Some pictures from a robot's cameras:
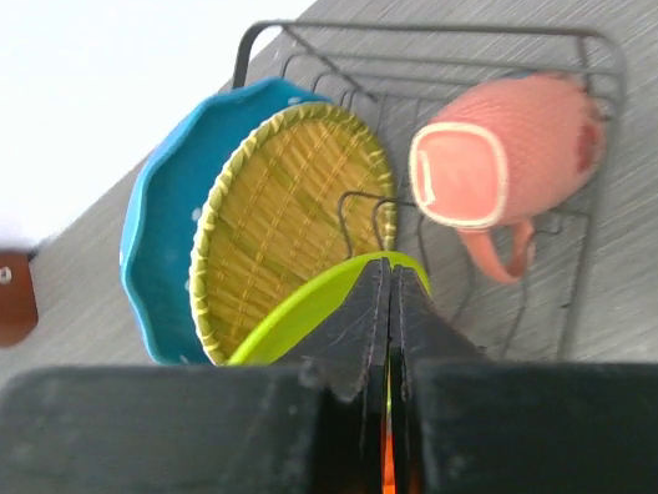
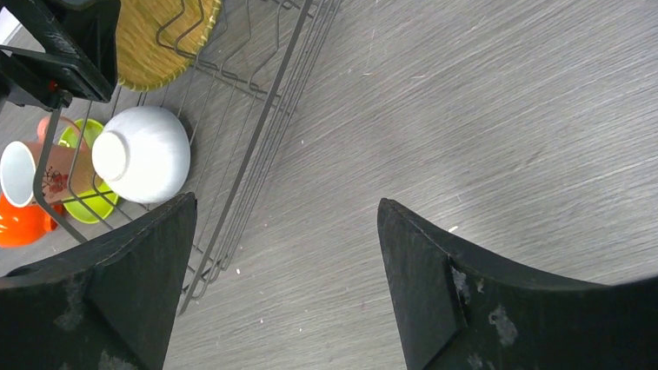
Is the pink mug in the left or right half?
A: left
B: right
A
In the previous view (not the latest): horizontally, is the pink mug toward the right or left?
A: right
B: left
A
